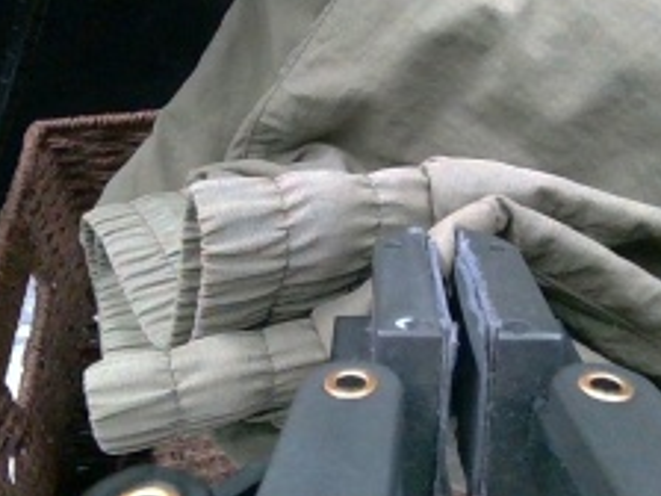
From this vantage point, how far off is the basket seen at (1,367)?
28.3 centimetres
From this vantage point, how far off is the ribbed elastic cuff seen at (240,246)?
12.5 centimetres
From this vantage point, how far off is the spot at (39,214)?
35.6 centimetres
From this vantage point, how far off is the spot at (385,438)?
6.2 centimetres
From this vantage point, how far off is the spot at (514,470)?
7.8 centimetres
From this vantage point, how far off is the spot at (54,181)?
38.9 centimetres
